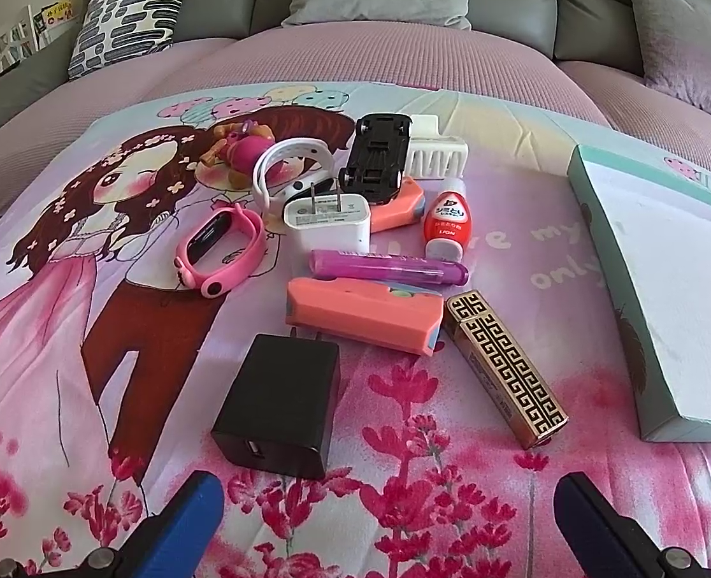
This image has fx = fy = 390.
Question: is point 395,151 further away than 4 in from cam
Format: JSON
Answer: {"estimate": true}

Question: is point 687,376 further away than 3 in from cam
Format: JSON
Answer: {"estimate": true}

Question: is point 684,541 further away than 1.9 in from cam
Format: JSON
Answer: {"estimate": true}

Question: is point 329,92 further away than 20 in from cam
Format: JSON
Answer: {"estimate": false}

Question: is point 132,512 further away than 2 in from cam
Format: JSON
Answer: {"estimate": true}

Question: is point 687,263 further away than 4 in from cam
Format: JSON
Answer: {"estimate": true}

